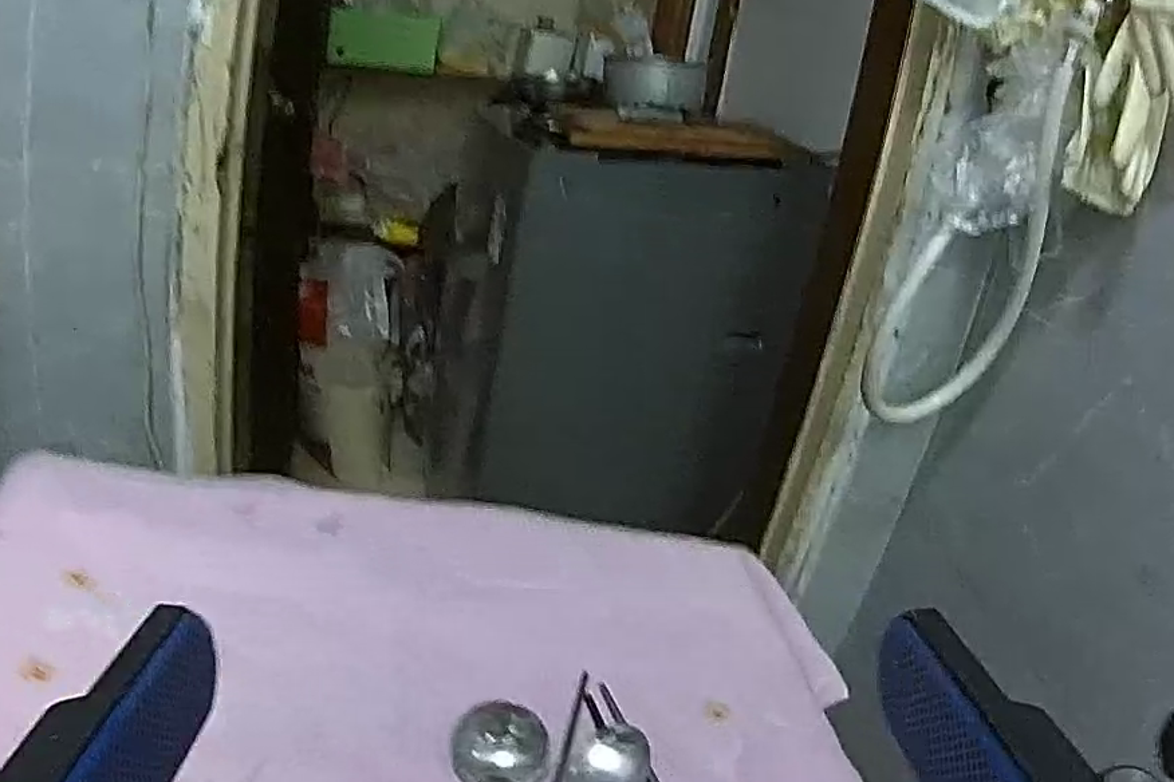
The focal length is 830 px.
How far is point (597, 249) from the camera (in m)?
1.149
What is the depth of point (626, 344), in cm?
122.3
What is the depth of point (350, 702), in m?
0.353
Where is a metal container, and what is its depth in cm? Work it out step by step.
Position in the image: (638, 81)
Opposite edges: (603, 78), (705, 89)
Apparent size = sqrt((705 - 603)**2 + (89 - 78)**2) = 103 px
True size ~ 18.0 cm
Distance = focal length * true size / apparent size = 830 * 18.0 / 103 = 145.0 cm
